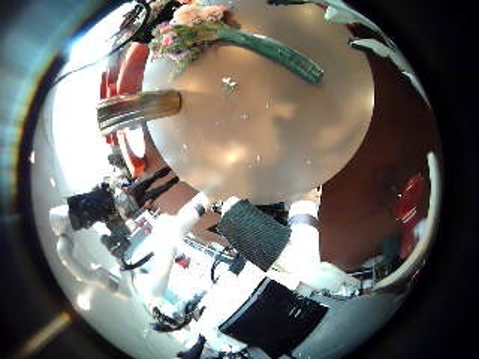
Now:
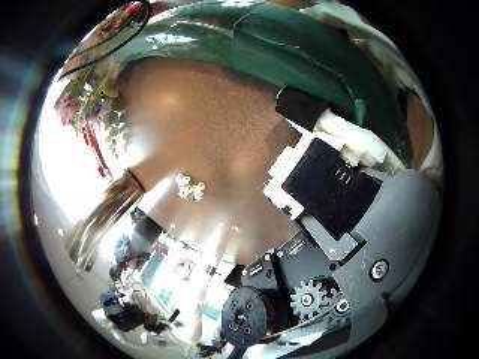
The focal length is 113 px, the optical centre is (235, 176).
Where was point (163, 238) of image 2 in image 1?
[148, 216]
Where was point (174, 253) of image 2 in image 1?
[157, 234]
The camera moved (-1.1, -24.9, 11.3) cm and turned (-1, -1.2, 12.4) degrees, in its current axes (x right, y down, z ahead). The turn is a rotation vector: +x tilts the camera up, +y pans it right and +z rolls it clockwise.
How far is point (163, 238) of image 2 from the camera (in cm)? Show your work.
Match in image 1: (148, 216)
Lens distortion: too large to triangulate
Depth by eye ≈ 437.6 cm
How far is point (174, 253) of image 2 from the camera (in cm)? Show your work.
Match in image 1: (157, 234)
Lens distortion: too large to triangulate
Depth by eye ≈ 405.4 cm
